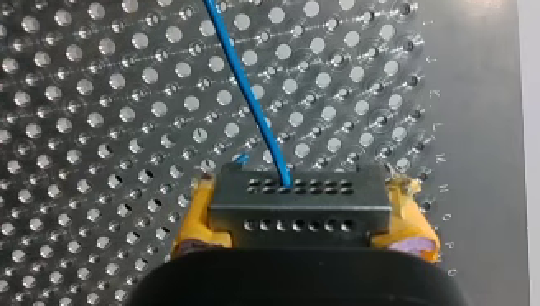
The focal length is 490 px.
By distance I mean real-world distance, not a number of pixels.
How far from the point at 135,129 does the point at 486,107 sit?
8.75 inches

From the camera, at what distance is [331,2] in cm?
30.4

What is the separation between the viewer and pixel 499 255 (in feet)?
1.115

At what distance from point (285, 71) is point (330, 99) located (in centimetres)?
3.4

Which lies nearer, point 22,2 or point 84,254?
point 22,2

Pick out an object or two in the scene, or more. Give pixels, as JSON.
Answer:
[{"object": "connector", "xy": [297, 206]}]

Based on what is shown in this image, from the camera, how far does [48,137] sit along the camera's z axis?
1.044 ft

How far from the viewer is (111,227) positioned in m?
0.336

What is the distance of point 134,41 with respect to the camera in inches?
11.78

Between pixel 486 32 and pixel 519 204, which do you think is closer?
pixel 486 32

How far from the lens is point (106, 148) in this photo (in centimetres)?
32.1

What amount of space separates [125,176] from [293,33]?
0.459 feet

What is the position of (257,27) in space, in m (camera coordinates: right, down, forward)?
(-0.007, -0.078, 0.311)

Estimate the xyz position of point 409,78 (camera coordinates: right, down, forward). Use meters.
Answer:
(0.089, -0.048, 0.313)

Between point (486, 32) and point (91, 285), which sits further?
point (91, 285)

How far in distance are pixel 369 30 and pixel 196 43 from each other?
105mm

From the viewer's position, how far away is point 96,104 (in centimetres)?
31.1

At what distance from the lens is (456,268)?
0.345 m
